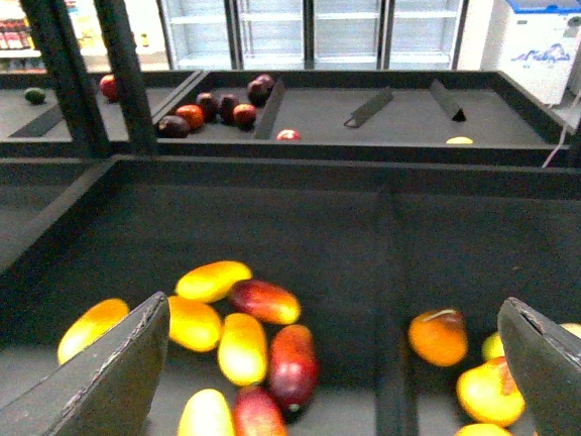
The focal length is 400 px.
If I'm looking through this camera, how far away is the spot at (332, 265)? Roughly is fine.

75 centimeters

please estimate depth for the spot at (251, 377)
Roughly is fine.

51 centimeters

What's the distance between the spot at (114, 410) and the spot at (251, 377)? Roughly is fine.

46 centimeters

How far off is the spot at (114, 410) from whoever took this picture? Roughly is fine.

8 centimeters

